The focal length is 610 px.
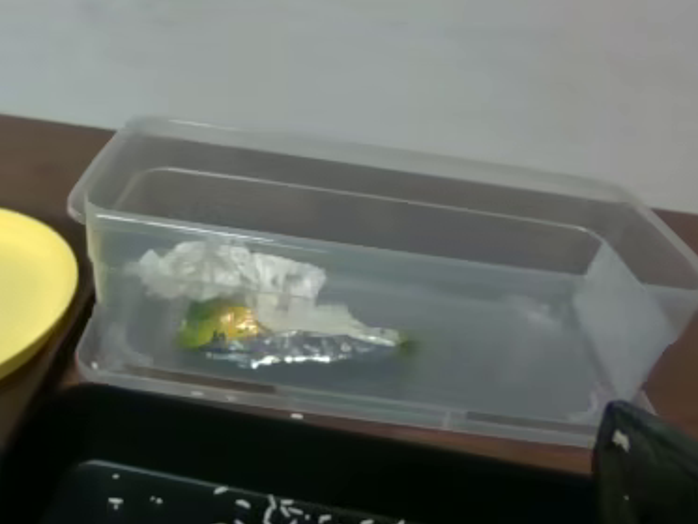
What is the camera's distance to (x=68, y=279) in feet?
1.166

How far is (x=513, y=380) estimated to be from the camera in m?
0.376

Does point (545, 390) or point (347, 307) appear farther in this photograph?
point (545, 390)

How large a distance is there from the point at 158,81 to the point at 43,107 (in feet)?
0.406

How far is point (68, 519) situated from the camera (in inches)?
9.61

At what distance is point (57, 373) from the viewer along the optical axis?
30.5cm

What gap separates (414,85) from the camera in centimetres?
57.4

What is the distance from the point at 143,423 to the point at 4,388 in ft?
0.283

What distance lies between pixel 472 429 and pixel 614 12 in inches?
16.00

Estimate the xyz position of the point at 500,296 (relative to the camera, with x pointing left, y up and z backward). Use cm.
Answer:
(-8.4, -1.9, -35.2)

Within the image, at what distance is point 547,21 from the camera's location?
1.796 feet

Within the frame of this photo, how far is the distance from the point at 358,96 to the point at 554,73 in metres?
0.180

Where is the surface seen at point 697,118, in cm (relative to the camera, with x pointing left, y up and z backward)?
(-32.4, 13.5, -60.0)

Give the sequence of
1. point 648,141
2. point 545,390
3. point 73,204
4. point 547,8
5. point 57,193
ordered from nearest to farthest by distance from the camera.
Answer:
point 73,204 → point 545,390 → point 57,193 → point 547,8 → point 648,141

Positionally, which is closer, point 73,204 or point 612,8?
point 73,204

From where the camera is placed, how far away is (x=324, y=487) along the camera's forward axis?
0.906 feet

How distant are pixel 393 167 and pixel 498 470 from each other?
20.1 centimetres

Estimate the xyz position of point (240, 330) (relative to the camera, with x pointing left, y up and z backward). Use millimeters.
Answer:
(59, -37, -324)

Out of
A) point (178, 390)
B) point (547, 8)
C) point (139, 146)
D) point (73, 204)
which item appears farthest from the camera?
point (547, 8)

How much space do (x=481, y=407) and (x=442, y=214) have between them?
0.419 ft

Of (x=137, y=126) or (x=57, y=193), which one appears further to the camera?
(x=57, y=193)

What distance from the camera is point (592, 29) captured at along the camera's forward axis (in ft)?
1.810

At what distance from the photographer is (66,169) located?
506mm
